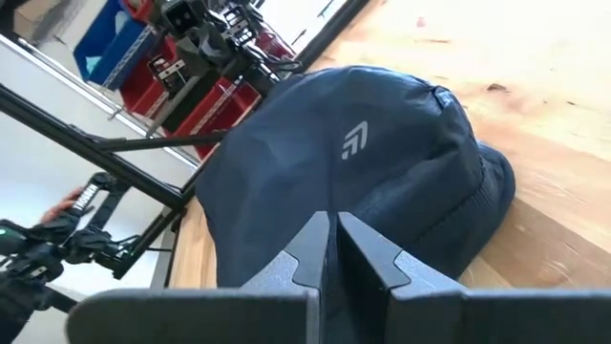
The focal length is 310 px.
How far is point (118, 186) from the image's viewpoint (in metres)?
0.875

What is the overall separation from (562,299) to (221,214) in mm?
283

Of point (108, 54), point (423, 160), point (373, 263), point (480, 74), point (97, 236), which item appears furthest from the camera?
point (108, 54)

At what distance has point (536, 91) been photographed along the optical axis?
0.726 feet

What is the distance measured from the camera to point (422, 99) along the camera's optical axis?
0.183 meters

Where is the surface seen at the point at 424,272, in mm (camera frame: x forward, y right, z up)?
(64, 25, -21)

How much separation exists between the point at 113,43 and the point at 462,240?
2629 millimetres

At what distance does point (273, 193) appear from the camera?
23.7 cm

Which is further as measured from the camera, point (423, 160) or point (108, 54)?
point (108, 54)

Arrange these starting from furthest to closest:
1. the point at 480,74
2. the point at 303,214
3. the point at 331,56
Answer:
the point at 331,56
the point at 480,74
the point at 303,214

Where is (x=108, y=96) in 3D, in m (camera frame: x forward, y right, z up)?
(2.469, -1.585, 0.619)

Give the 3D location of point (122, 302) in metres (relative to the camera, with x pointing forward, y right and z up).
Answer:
(0.034, -0.020, -0.014)

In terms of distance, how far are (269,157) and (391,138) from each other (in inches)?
4.41

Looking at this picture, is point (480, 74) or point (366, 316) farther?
point (480, 74)

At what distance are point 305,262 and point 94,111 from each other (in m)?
2.987

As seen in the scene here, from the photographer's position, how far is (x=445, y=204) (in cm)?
16.5

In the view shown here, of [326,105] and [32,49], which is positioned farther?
[32,49]

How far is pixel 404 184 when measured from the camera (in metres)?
0.170

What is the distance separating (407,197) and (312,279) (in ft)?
0.388

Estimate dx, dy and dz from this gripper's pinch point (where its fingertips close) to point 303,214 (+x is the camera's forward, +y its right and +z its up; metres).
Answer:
(0.108, -0.012, -0.010)

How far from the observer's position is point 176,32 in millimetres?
515

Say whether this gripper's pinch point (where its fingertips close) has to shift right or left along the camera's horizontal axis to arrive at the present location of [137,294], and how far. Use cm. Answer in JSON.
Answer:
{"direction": "left", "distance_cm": 2.9}

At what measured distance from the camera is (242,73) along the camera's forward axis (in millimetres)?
666

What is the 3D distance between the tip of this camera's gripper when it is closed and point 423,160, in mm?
87

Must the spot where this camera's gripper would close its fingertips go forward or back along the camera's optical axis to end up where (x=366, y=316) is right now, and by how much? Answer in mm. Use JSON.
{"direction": "back", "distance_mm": 35}

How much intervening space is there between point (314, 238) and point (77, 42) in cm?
287.8

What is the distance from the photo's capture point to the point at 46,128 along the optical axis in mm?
613
